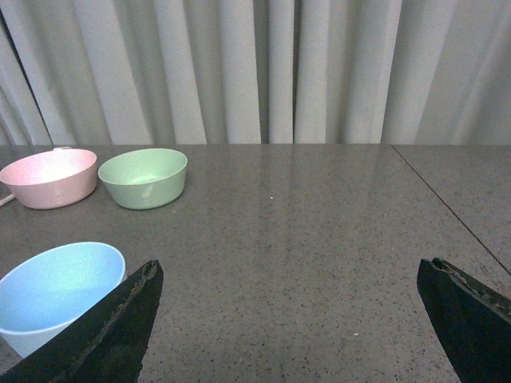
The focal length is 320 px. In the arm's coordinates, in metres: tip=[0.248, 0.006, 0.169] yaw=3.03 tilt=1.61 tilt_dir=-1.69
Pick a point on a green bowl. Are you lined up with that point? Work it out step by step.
Green bowl: pixel (152, 169)
Going straight down, the gripper lands: below the image
Offset right in the image ~ -0.173 m
Offset up in the image ~ 0.375 m
Image right, in the arm's axes = (cos(yaw), sin(yaw)) = (cos(3.03), sin(3.03)) = (-0.994, 0.111)
Image up, in the arm's axes = (-sin(yaw), cos(yaw)) = (-0.111, -0.994)
Move = offset right * image right + offset up * image up = -0.173 * (-0.994, 0.111) + 0.375 * (-0.111, -0.994) = (0.130, -0.392) m
New position = tip + move = (0.248, 0.006) + (0.130, -0.392) = (0.378, -0.386) m
Length of the move = sqrt(0.130**2 + (-0.392)**2) = 0.413 m
Lined up (within 0.02 m)? 0.413 >= 0.02, so no
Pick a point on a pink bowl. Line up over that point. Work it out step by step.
Pink bowl: pixel (49, 185)
Going straight down, the gripper lands: below the image
Offset right in the image ~ -0.274 m
Offset up in the image ~ 0.281 m
Image right, in the arm's axes = (cos(yaw), sin(yaw)) = (cos(3.03), sin(3.03)) = (-0.994, 0.111)
Image up, in the arm's axes = (-sin(yaw), cos(yaw)) = (-0.111, -0.994)
Move = offset right * image right + offset up * image up = -0.274 * (-0.994, 0.111) + 0.281 * (-0.111, -0.994) = (0.241, -0.310) m
New position = tip + move = (0.248, 0.006) + (0.241, -0.310) = (0.489, -0.304) m
Length of the move = sqrt(0.241**2 + (-0.310)**2) = 0.393 m
Lined up before moving (within 0.02 m)? 0.393 >= 0.02, so no
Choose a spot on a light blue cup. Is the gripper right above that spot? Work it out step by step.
Light blue cup: pixel (61, 282)
Going straight down, the gripper lands: below the image
Offset right in the image ~ -0.158 m
Offset up in the image ~ 0.101 m
Image right, in the arm's axes = (cos(yaw), sin(yaw)) = (cos(3.03), sin(3.03)) = (-0.994, 0.111)
Image up, in the arm's axes = (-sin(yaw), cos(yaw)) = (-0.111, -0.994)
Move = offset right * image right + offset up * image up = -0.158 * (-0.994, 0.111) + 0.101 * (-0.111, -0.994) = (0.146, -0.118) m
New position = tip + move = (0.248, 0.006) + (0.146, -0.118) = (0.394, -0.112) m
Length of the move = sqrt(0.146**2 + (-0.118)**2) = 0.188 m
Lined up (within 0.02 m)? 0.188 >= 0.02, so no
